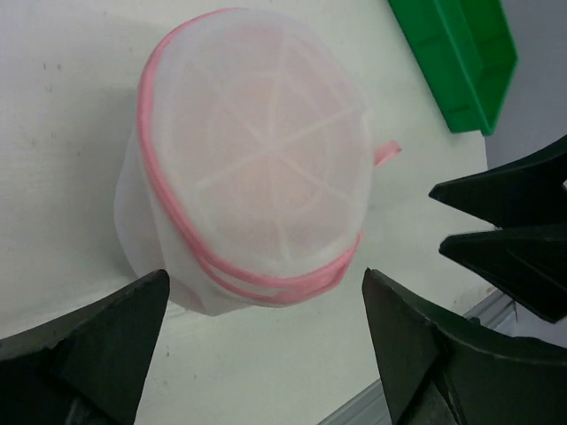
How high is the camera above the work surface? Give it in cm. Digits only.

26.9

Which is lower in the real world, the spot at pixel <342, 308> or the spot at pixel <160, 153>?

spot at pixel <342, 308>

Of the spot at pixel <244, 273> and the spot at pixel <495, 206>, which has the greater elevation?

spot at pixel <495, 206>

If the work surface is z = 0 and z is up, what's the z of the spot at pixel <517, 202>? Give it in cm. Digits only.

17.8

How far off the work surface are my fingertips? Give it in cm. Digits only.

14.9

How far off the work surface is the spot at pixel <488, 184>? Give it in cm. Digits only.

16.5

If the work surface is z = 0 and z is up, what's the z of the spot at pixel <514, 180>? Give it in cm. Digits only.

18.1

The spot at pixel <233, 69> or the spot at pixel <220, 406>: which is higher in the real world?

spot at pixel <233, 69>

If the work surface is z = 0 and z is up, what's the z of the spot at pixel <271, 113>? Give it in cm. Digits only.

12.8

